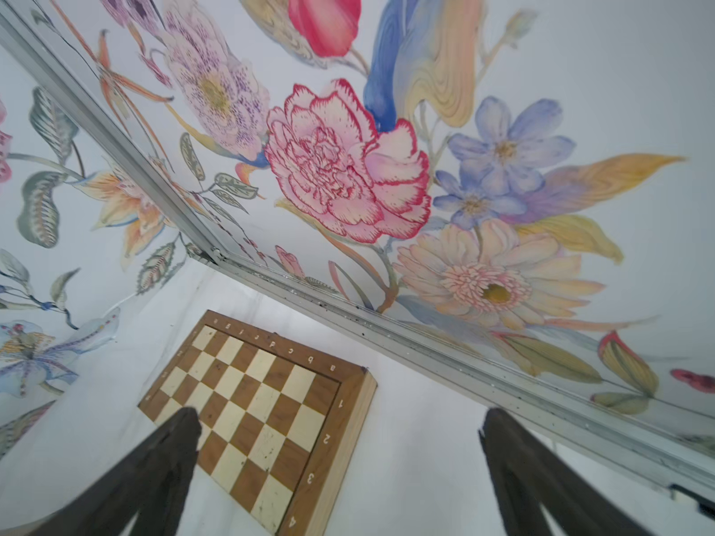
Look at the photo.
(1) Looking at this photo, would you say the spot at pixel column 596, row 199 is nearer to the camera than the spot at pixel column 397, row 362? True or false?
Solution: true
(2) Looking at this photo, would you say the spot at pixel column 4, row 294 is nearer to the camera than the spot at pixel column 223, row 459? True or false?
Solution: false
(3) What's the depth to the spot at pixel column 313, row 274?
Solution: Roughly 40.5 cm from the viewpoint.
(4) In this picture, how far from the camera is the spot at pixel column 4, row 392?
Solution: The camera is 41.8 cm from the spot at pixel column 4, row 392.
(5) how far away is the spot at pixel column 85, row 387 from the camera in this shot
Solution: Maybe 42.2 cm.
